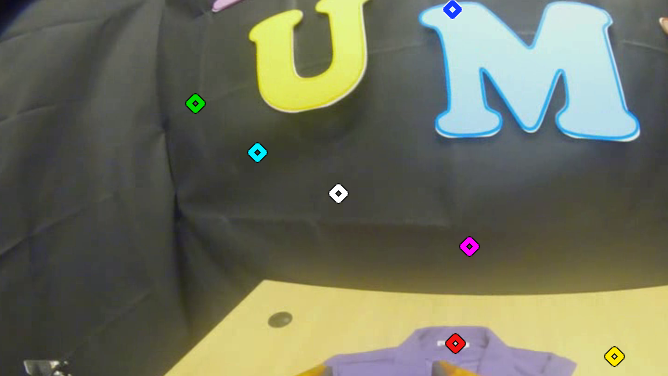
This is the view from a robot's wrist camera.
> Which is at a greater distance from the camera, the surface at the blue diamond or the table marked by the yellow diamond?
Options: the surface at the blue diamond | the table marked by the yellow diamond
the surface at the blue diamond
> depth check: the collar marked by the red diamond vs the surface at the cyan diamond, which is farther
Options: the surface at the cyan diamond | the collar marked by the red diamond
the surface at the cyan diamond
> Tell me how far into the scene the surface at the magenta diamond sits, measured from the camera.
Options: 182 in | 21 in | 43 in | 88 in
21 in
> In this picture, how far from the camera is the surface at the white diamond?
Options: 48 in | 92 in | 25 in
25 in
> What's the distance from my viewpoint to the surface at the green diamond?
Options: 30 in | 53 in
30 in
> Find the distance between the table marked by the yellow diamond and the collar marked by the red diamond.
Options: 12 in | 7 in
12 in
